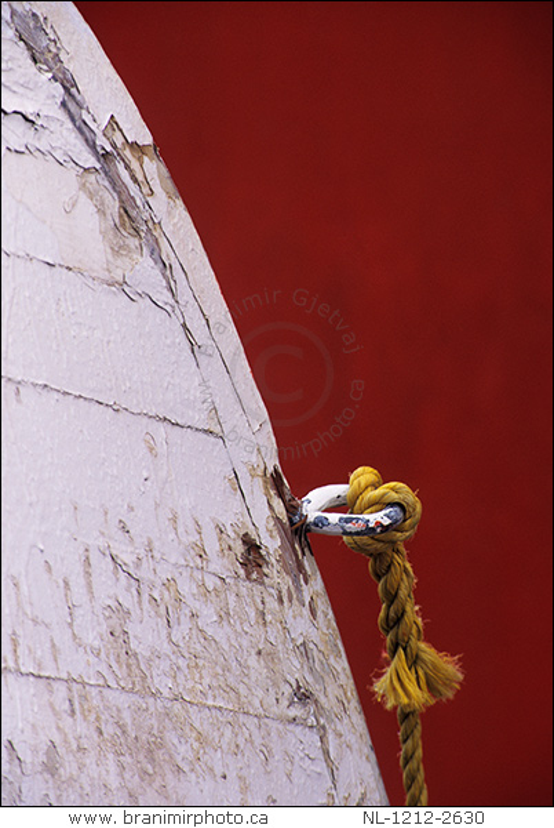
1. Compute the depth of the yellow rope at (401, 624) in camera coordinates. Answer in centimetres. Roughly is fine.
80 cm
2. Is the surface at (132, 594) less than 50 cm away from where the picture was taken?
no
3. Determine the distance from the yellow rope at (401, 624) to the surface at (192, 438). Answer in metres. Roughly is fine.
0.18 m
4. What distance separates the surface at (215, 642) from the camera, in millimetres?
740 mm
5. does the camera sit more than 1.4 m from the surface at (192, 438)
no
